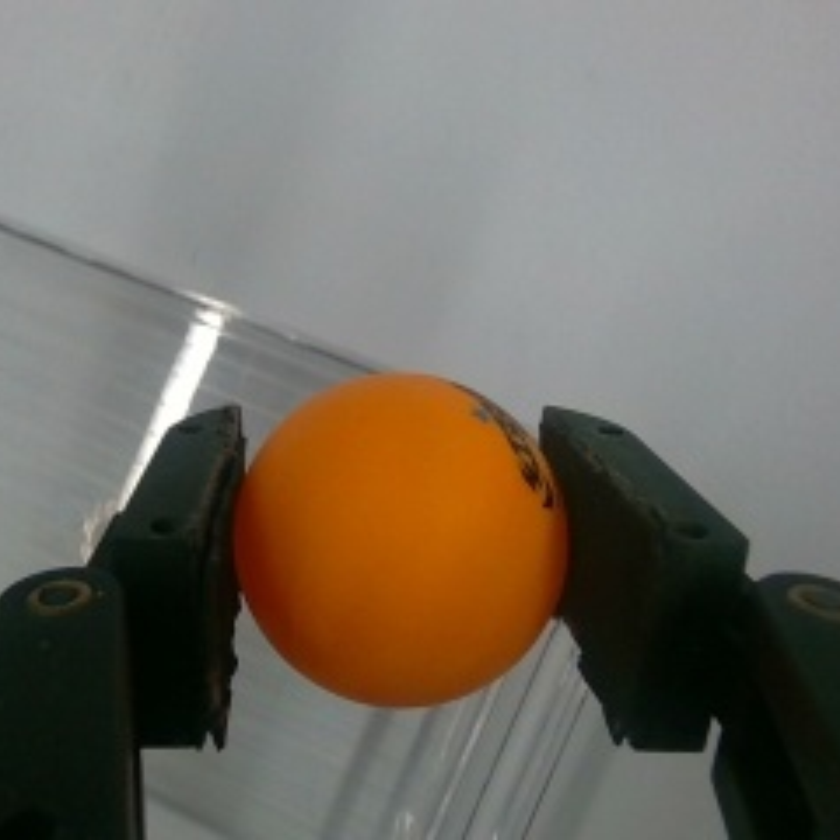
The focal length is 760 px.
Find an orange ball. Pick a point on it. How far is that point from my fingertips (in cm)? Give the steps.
Where the fingertips would meet: pixel (390, 470), depth: about 11.4 cm
Orange ball: pixel (397, 537), depth: about 6.9 cm
Forward = object depth - fingertip depth = 6.9 - 11.4 = -4.5 cm
Right of the fingertips: about -0.3 cm
Down from the fingertips: about 0.3 cm
Total distance = sqrt(forward^2 + right^2 + down^2) = sqrt((-4.5)^2 + (-0.3)^2 + 0.3^2) = 4.5 cm
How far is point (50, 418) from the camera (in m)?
0.256
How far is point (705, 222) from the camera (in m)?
0.221
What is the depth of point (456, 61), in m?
0.234
